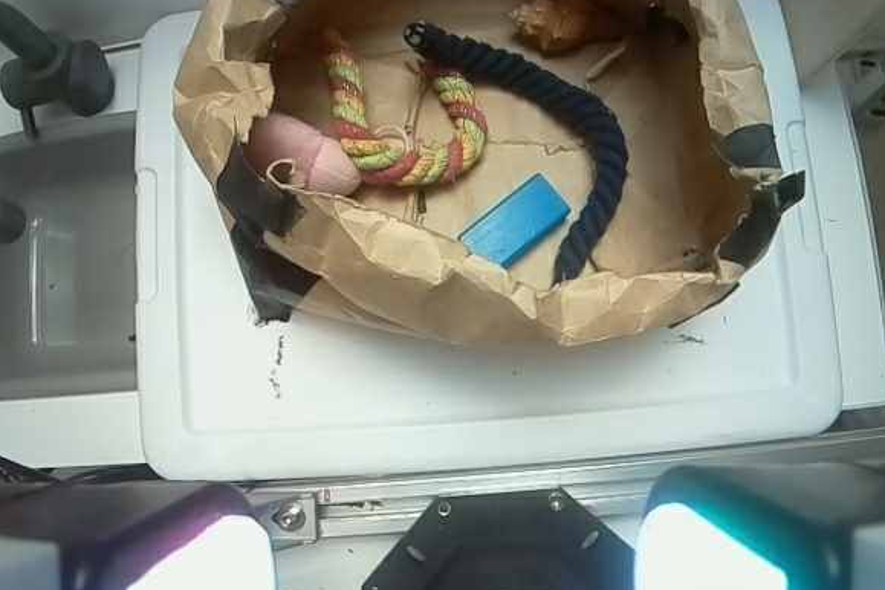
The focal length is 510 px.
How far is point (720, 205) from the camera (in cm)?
24.9
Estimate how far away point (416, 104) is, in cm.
29.7
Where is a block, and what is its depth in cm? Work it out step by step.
Position in the image: (514, 219)
Endpoints: (499, 204), (533, 245)
Size in pixels = √((533 − 499)² + (245 − 204)²) = 53 px
Real size ≈ 3.0 cm
Depth = focal length × real size ÷ size in pixels = 510 × 3.0 ÷ 53 = 28.9 cm
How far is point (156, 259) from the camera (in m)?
0.291
